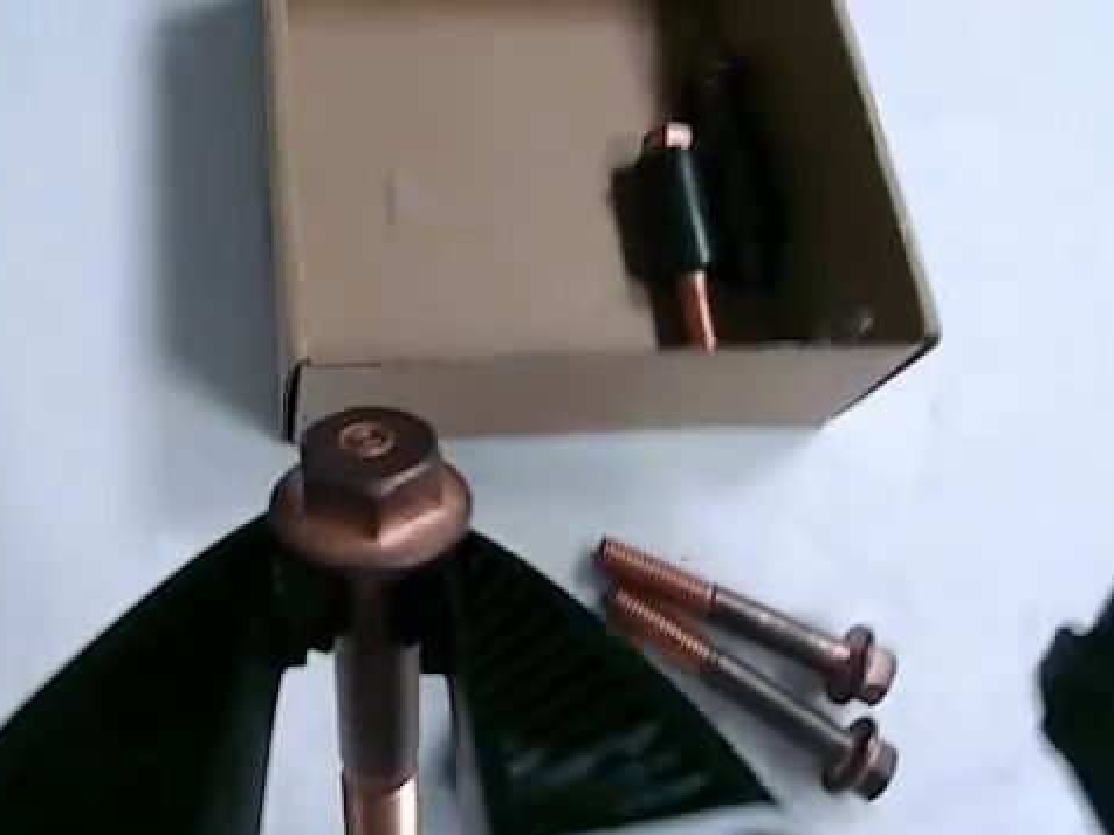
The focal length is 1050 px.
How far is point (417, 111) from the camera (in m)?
0.32
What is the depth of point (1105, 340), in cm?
32.1
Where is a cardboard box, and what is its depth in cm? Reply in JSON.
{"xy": [490, 12], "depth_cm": 33.5}
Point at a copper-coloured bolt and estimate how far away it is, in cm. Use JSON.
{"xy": [368, 508], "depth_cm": 11.4}
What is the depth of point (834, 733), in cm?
24.9
